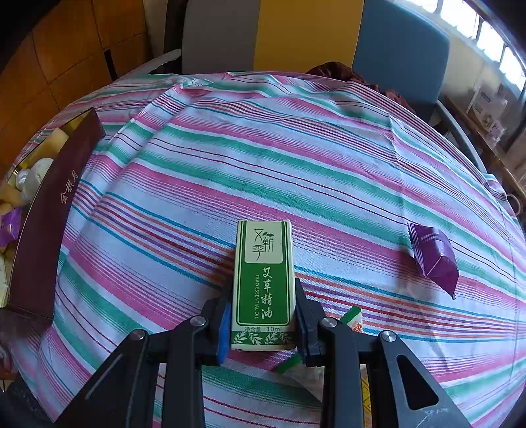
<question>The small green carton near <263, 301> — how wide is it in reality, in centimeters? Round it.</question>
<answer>3cm</answer>
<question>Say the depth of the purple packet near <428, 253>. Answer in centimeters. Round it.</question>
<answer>11cm</answer>
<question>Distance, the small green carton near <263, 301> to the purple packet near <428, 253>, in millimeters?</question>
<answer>126mm</answer>
